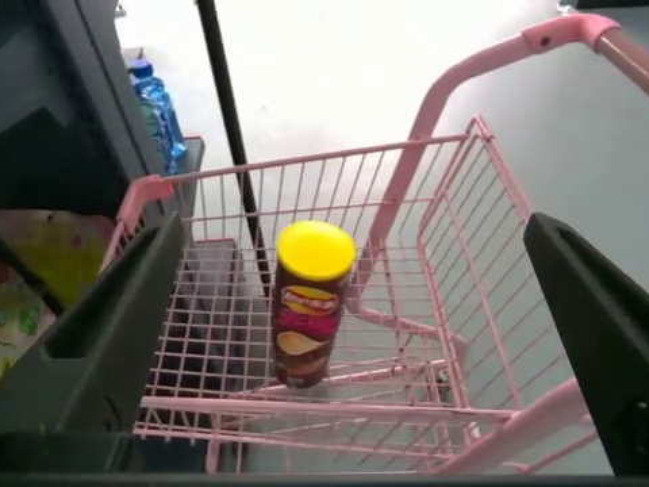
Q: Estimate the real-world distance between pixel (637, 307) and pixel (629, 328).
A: 0.8 cm.
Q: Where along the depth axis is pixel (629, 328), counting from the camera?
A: 8.3 cm.
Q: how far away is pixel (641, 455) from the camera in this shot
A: 7.7 cm.
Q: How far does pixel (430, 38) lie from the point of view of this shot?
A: 252.9 cm.
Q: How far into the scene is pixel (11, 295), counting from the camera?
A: 49.6 cm.
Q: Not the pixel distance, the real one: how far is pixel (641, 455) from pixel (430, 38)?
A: 278.3 cm.
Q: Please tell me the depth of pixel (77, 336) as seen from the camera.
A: 8.4 cm.
